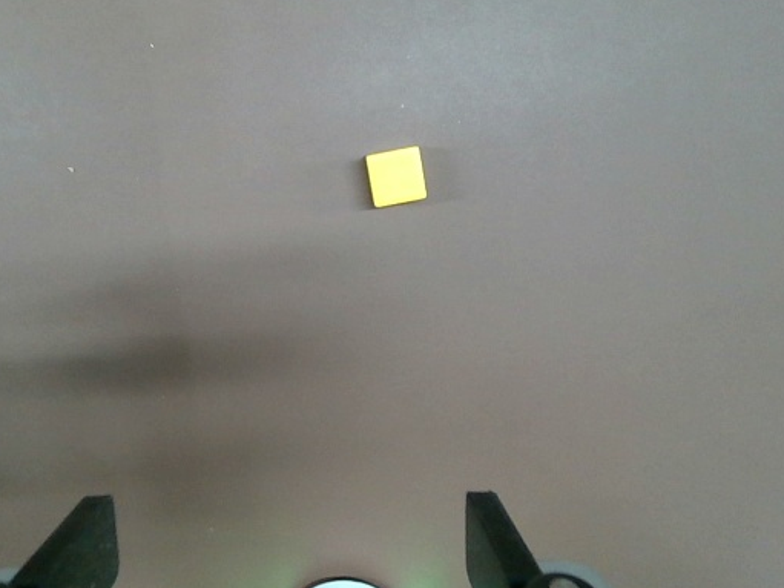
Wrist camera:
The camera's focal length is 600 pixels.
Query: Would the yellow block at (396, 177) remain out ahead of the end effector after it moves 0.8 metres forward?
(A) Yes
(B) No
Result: (B) No
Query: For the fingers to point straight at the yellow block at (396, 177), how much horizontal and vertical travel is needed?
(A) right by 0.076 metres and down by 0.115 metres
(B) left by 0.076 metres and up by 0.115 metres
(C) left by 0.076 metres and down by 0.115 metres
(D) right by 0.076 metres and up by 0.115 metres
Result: (D) right by 0.076 metres and up by 0.115 metres
